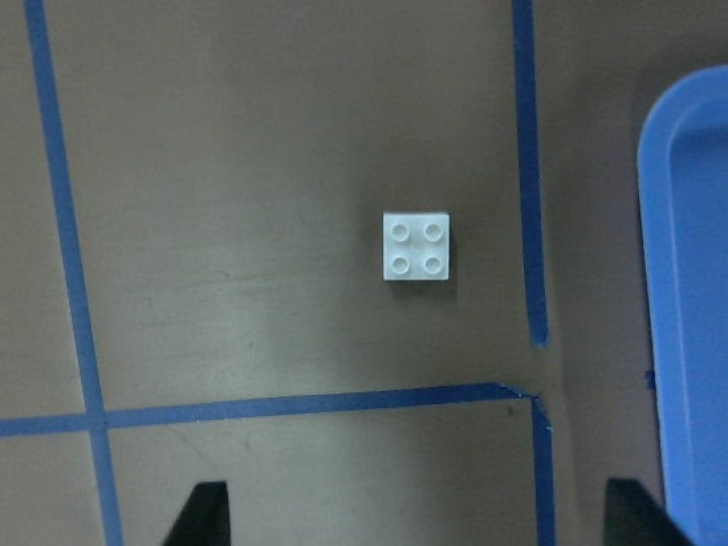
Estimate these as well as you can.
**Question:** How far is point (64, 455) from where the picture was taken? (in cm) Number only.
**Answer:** 34.3

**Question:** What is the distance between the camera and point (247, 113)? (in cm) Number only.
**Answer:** 31.1

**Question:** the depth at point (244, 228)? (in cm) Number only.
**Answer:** 32.1

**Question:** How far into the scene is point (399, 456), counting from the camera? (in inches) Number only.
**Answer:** 13.2

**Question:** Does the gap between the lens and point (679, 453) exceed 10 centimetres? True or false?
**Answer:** True

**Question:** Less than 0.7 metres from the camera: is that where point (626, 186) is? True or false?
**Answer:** True

